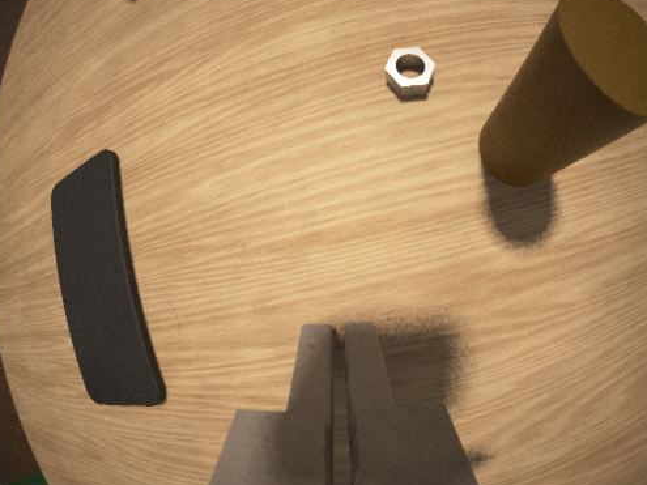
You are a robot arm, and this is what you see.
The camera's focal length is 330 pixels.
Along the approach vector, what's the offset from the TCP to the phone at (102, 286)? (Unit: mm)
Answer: 29 mm
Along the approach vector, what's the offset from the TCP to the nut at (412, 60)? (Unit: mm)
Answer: 29 mm
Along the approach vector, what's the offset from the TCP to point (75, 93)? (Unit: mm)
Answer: 86 mm
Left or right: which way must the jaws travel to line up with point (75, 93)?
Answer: left
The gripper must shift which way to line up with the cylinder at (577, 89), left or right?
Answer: right
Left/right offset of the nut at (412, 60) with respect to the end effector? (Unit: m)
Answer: right: 0.033 m
